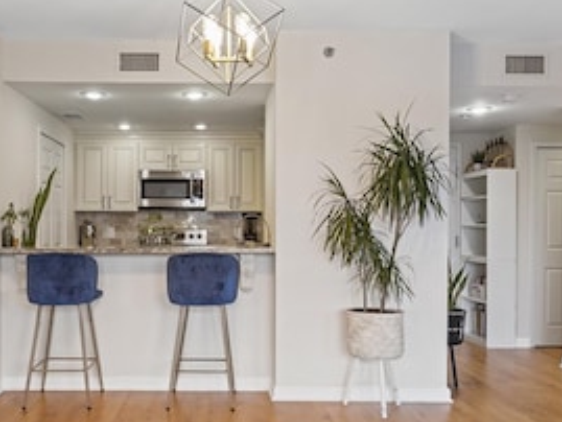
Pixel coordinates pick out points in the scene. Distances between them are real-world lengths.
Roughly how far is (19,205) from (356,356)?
9.15 feet

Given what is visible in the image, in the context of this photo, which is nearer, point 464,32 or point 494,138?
point 464,32

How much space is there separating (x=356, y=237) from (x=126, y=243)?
11.6ft

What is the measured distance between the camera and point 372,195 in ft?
14.0

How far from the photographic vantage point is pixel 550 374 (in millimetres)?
5426

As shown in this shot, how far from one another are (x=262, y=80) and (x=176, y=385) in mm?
2279

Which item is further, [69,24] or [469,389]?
[469,389]

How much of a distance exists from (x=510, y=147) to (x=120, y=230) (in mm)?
4312

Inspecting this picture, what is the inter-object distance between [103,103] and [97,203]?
168cm

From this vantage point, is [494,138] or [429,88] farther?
[494,138]

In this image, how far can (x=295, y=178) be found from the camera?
4.36 meters

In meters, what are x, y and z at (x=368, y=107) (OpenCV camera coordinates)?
(0.58, -0.71, 4.42)

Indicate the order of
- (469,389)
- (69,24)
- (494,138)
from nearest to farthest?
1. (69,24)
2. (469,389)
3. (494,138)

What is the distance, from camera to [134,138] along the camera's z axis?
670cm

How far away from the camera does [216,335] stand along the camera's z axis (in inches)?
178

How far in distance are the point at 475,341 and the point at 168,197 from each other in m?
3.68

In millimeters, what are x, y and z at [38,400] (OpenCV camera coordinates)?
(-1708, 1330, 4155)

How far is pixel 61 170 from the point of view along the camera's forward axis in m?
6.10

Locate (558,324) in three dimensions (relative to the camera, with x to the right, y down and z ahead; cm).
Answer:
(284, 120, 677)

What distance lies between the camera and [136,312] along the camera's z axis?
4468mm

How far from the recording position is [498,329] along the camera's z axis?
6.67 metres

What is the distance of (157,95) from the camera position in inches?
196

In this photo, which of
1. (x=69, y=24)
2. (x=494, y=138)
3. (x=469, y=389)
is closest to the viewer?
(x=69, y=24)
